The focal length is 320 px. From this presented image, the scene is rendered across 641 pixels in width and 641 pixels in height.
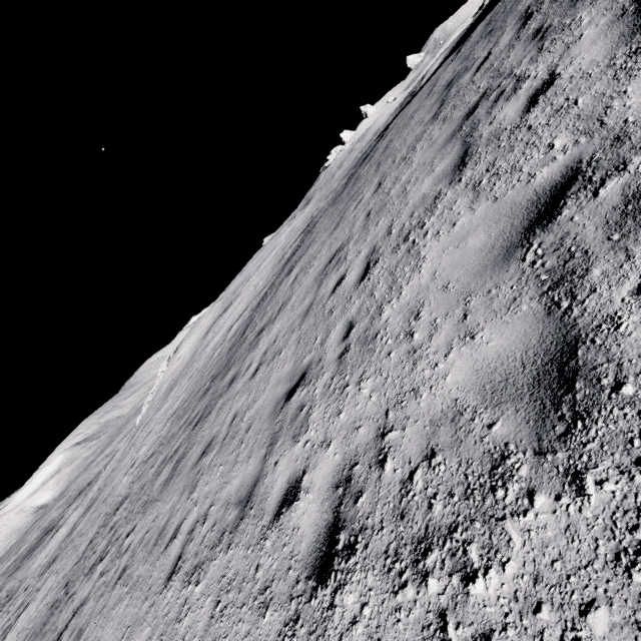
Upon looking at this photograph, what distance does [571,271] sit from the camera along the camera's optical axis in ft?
7.56

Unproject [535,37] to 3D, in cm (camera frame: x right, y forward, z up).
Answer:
(353, 527, 466)

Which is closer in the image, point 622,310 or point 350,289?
point 622,310

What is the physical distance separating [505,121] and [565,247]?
3058 mm

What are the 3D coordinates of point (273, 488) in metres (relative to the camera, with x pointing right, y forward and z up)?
(-0.59, 4.05, -2.12)

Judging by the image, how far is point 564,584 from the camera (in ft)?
4.75

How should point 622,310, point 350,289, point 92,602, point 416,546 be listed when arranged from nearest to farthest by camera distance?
point 622,310 → point 416,546 → point 350,289 → point 92,602

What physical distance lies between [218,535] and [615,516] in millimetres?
4756

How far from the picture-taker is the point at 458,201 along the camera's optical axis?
4281mm

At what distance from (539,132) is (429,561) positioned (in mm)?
4361

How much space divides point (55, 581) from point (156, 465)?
13.6 metres

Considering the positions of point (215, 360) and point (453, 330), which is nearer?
point (453, 330)

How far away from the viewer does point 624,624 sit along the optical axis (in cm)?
125

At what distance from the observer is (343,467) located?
3.17 m

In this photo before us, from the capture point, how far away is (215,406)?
32.4 ft

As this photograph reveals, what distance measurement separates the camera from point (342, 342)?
4.84 meters

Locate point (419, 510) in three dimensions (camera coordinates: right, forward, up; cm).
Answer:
(69, 224, -133)

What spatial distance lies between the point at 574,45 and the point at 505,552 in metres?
5.70

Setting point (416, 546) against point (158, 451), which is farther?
point (158, 451)

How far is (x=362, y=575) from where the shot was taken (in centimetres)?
232

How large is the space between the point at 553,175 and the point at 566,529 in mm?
2980

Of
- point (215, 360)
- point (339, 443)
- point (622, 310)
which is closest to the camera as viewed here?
point (622, 310)

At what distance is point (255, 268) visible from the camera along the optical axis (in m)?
34.1
